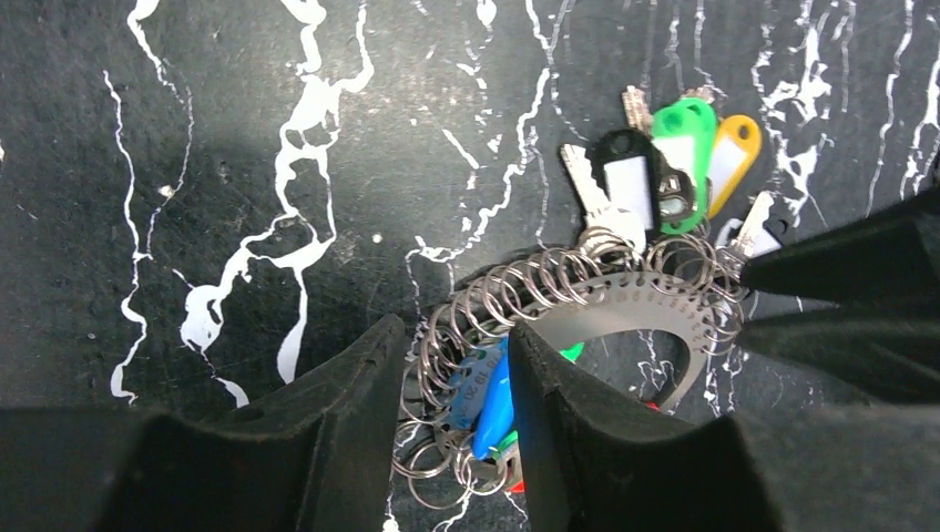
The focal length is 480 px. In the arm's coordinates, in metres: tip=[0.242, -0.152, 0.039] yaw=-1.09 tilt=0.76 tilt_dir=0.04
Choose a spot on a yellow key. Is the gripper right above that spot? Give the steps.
Yellow key: pixel (738, 137)
Spot straight below the gripper: (432, 310)
Error right in the image ≈ 0.132 m
Error up in the image ≈ 0.063 m
Image right, in the arm's axes = (cos(yaw), sin(yaw)) = (cos(-1.09), sin(-1.09)) = (0.462, -0.887)
Image up, in the arm's axes = (-sin(yaw), cos(yaw)) = (0.887, 0.462)
Move = error right · image right + error up · image up = 0.132 · (0.462, -0.887) + 0.063 · (0.887, 0.462) = (0.117, -0.088) m
Goal = tip + move = (0.242, -0.152) + (0.117, -0.088) = (0.359, -0.240) m
Distance to move = √(0.117² + (-0.088)²) = 0.146 m
Lined up (within 0.02 m)? 0.146 ≥ 0.02, so no
